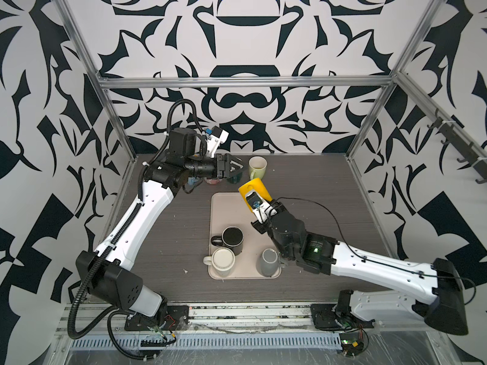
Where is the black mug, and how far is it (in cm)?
(230, 237), 84.2 cm
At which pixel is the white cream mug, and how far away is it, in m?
(222, 259), 0.803 m
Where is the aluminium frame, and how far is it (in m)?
(102, 83), 0.949 m
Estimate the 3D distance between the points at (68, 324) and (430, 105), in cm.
109.4
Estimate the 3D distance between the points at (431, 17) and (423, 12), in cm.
3.4
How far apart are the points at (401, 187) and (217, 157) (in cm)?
78.4
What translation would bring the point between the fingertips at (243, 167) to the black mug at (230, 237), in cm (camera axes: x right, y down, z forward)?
-3.7, 24.8, 15.9
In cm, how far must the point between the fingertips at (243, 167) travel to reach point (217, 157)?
11.1
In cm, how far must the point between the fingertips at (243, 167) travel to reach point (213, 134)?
13.2
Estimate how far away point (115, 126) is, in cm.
110.8
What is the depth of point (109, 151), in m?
1.075
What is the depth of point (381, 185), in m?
1.027
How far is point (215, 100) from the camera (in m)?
1.044
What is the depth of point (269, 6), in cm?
76.7
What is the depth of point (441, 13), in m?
0.754
